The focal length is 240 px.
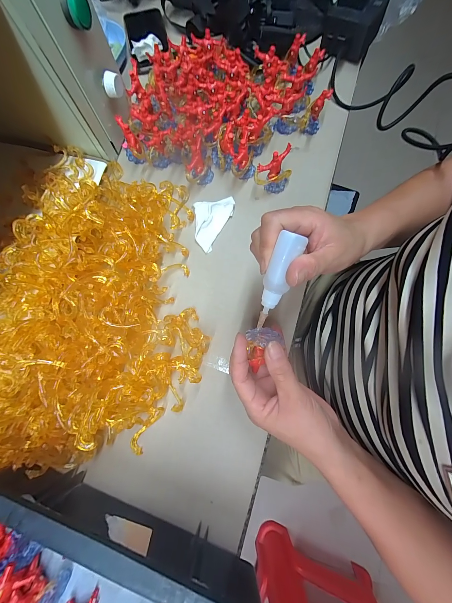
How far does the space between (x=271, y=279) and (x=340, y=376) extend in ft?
0.562

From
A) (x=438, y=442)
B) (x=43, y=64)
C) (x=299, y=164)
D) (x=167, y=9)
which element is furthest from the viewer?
(x=167, y=9)

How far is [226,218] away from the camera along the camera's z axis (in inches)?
13.46

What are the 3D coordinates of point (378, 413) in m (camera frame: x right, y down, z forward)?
(0.146, 0.106, 0.233)

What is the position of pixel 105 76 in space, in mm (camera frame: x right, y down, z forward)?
(-151, -282, 306)

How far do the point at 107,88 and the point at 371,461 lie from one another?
1.722 ft

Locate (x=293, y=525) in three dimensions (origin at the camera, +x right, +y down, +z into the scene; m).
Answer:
(0.246, 0.816, 0.891)

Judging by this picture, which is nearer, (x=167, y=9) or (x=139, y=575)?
(x=139, y=575)

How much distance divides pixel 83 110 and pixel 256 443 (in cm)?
44.5

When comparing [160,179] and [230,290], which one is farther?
[160,179]

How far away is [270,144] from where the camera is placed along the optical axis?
0.374 m

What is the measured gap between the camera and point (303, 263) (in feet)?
0.629

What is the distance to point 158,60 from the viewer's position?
0.372 m

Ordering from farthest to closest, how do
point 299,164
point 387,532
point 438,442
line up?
point 299,164 → point 387,532 → point 438,442

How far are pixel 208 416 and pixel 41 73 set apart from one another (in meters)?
0.413

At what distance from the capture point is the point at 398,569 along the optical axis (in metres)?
0.224

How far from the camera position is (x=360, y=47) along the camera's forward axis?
1.259 ft

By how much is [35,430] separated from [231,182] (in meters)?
0.386

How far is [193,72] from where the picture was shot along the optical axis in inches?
14.18

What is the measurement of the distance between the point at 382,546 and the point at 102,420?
0.292 meters

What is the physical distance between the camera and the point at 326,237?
212mm

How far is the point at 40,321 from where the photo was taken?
27.0 cm

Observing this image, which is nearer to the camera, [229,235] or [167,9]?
[229,235]
